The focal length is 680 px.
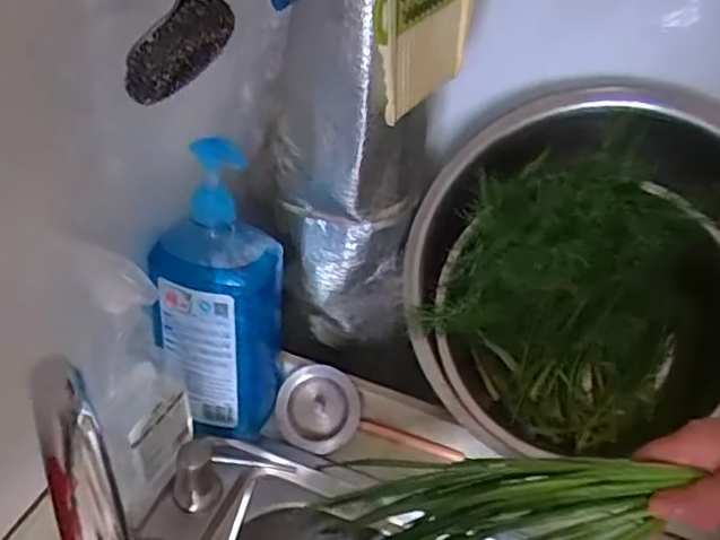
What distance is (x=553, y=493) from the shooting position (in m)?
0.465

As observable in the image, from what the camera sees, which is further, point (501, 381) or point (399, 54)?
point (501, 381)

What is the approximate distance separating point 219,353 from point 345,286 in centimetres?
14.7

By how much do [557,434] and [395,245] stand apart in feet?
0.787

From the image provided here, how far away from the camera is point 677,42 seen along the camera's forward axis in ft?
2.549

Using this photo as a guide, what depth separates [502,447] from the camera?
0.615 m

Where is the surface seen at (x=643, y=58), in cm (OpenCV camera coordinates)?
(33.9, -25.3, 81.5)

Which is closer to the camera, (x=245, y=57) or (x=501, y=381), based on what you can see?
(x=245, y=57)

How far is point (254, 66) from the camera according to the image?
0.623 metres

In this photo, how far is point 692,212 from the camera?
24.05 inches

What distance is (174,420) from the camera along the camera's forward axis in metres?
0.625

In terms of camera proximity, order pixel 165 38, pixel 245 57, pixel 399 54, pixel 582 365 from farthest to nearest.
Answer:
pixel 582 365, pixel 245 57, pixel 399 54, pixel 165 38

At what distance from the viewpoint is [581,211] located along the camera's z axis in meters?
0.626

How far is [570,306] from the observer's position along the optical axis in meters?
0.675

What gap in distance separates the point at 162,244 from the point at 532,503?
368 millimetres

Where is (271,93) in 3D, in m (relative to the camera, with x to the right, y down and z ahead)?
(-0.086, -0.172, 0.665)

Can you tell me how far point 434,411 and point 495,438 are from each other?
6.8 cm

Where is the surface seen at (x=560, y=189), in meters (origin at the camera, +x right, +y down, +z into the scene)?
(0.188, -0.076, 0.641)

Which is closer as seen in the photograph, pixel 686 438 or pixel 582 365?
pixel 686 438

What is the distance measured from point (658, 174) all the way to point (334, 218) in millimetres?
304

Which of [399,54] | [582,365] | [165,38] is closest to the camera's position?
[165,38]

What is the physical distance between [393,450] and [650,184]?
0.355 meters

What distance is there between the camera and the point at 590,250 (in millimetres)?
621
